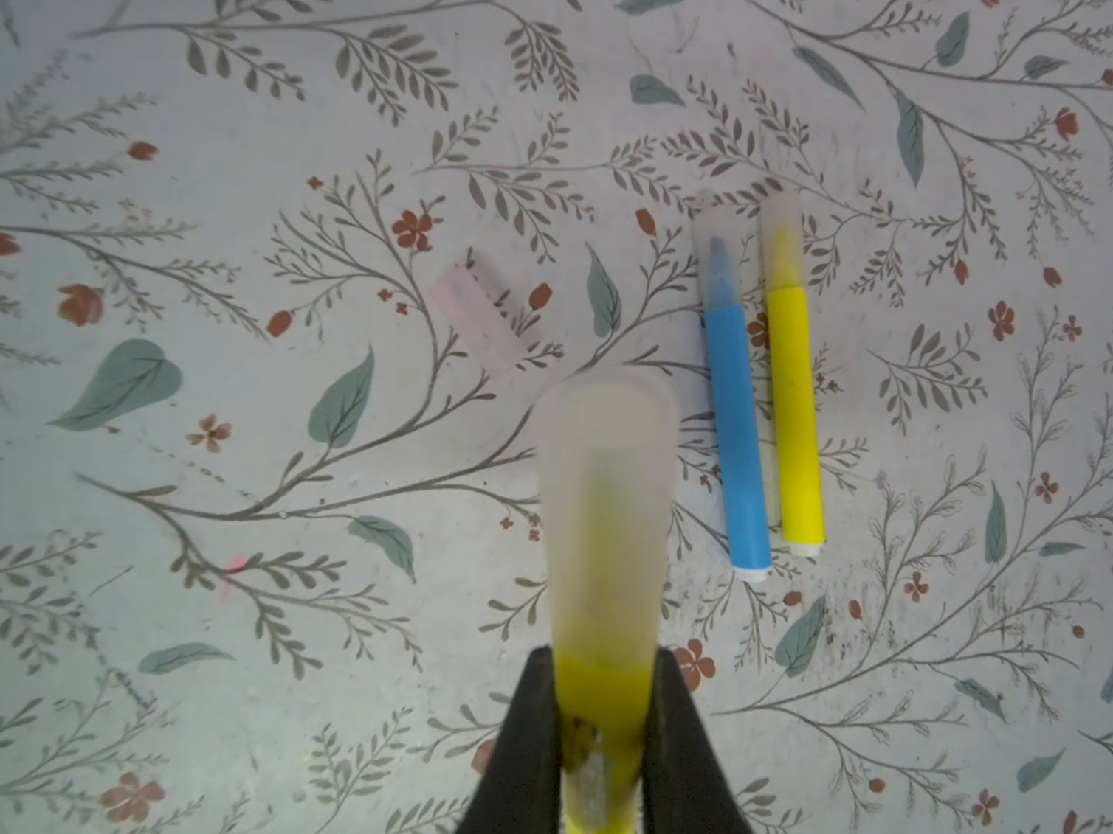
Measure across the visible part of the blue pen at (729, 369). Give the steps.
True size ≈ 13.6 cm
Opposite edges: (711, 207), (754, 581)
Size in pixels = √((754 − 711)² + (581 − 207)²) = 376 px
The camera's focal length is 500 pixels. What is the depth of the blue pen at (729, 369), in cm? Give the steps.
Distance = focal length × true size / size in pixels = 500 × 13.6 / 376 = 18.1 cm
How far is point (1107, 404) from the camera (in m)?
0.25
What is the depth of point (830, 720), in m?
0.21
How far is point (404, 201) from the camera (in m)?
0.17
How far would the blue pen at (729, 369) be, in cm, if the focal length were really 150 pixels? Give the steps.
Distance = focal length × true size / size in pixels = 150 × 13.6 / 376 = 5.4 cm
